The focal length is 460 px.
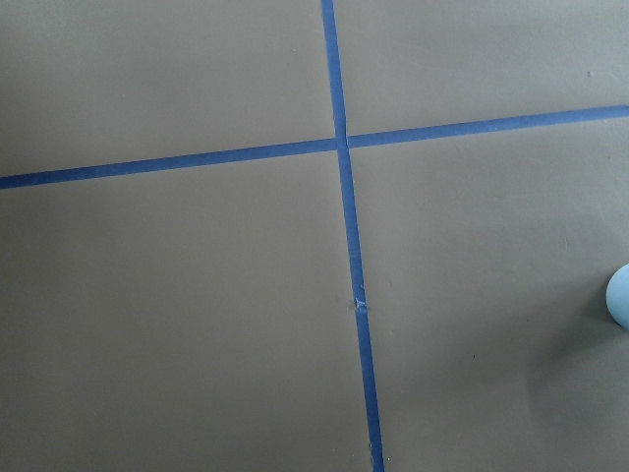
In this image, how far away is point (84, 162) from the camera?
0.381 m

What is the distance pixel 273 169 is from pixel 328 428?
220 mm

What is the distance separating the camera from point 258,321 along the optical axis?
1.249ft

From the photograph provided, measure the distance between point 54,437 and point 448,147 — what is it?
1.343ft

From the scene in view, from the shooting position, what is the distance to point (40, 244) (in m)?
0.382

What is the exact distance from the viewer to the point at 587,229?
14.77 inches

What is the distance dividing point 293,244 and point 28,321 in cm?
23.3

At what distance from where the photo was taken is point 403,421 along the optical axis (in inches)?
14.98

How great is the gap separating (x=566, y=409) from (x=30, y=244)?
46.7 centimetres

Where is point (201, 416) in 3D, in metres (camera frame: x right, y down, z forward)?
(-0.095, 0.149, 0.383)

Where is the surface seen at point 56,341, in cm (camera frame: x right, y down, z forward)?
(-21.7, 8.7, 38.3)

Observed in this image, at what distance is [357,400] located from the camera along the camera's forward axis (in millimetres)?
381

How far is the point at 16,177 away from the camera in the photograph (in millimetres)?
383

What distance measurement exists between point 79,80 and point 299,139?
190mm

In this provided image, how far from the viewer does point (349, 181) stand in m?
0.378

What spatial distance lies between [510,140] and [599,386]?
8.55 inches

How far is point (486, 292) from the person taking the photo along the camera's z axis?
0.378m

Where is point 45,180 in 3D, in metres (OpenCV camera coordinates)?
(-0.225, -0.049, 0.382)
